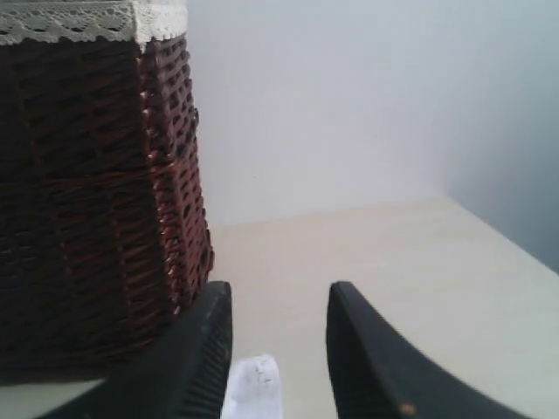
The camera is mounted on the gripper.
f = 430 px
Q: How much should the hand move in the plane at right angles to the fingers to point right at the shirt @ [254, 384], in millimeters?
A: left 20 and down 219
Q: How far is the basket @ [88, 175] displaced sideways from the gripper fingers, in millimeters?
A: left 147
Q: How far forward until the jaws are level with the basket @ [88, 175], in millimeters? Leave out the unit.
A: 222
Q: Let me know the depth of the shirt @ [254, 384]. I need it in millimeters. Leave out the unit.
A: 382
